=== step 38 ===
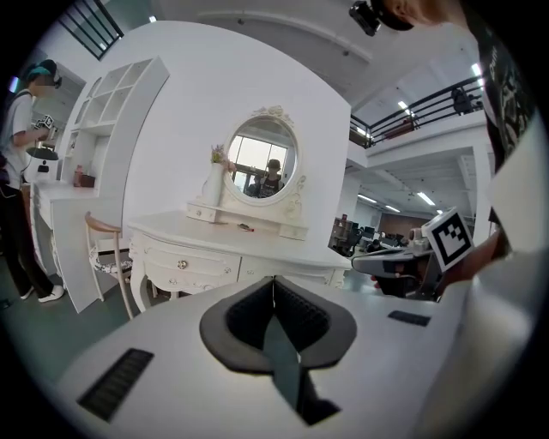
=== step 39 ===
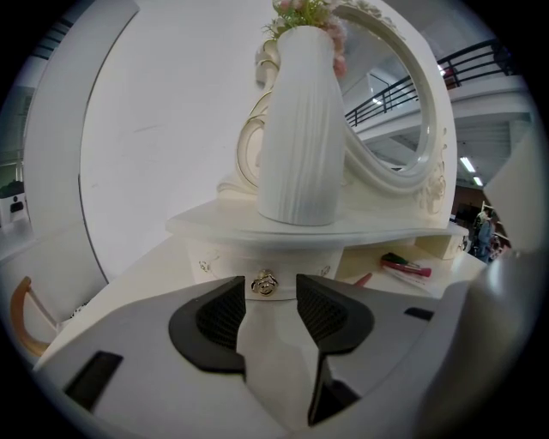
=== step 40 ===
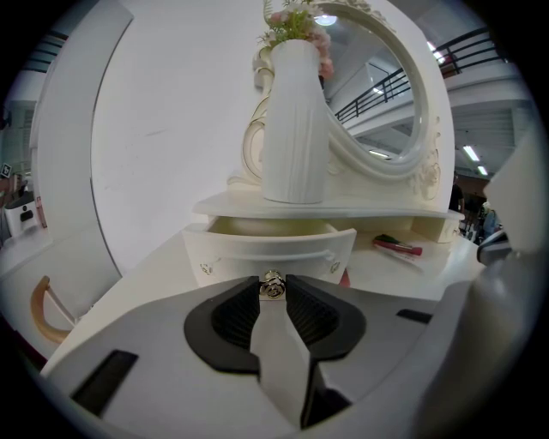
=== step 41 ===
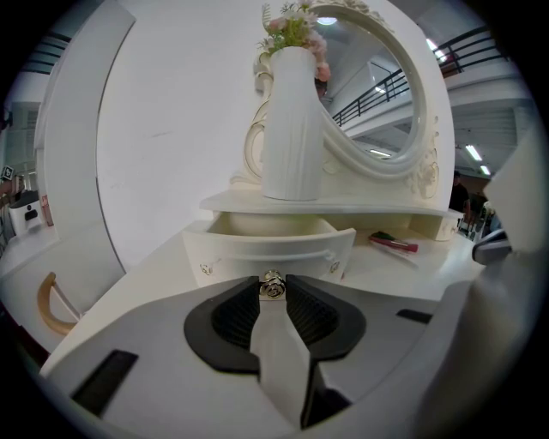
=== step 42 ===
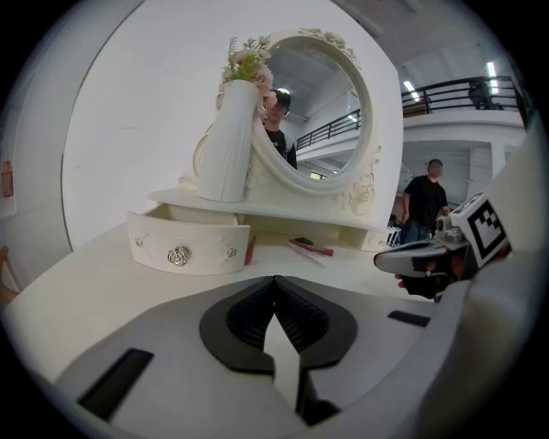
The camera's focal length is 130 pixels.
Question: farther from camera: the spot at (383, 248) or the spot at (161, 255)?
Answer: the spot at (383, 248)

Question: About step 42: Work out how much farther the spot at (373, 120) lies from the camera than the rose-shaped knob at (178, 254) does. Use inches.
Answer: 9.2 in

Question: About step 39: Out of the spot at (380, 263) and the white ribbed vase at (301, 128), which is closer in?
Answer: the white ribbed vase at (301, 128)

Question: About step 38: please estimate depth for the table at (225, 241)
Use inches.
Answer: 18.0 in

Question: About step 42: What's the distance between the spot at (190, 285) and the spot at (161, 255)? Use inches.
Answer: 2.2 in

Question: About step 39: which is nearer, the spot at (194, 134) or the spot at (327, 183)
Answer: the spot at (327, 183)

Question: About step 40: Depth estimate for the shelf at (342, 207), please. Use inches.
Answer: 5.8 in

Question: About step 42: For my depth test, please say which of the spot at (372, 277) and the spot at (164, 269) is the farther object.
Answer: the spot at (372, 277)

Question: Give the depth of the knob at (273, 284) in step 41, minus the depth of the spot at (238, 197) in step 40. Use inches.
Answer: -3.4 in

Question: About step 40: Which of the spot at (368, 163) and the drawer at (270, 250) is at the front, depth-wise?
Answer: the drawer at (270, 250)

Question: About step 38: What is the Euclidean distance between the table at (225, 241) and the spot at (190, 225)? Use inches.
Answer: 8.3 in

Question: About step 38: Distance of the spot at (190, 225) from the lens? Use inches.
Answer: 20.2 in

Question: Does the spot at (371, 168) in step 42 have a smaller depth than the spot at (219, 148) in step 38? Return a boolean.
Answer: true

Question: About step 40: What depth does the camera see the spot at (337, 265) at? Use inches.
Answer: 4.8 in

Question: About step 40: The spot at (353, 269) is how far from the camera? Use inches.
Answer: 6.6 in

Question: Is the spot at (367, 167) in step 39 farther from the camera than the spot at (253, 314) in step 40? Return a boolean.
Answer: true

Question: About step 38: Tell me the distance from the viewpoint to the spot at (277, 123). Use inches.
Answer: 30.6 in

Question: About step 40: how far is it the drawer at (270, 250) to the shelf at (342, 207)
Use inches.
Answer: 4.1 in

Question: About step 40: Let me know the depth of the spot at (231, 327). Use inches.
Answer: 2.4 in

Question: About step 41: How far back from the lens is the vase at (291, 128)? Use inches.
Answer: 5.5 in

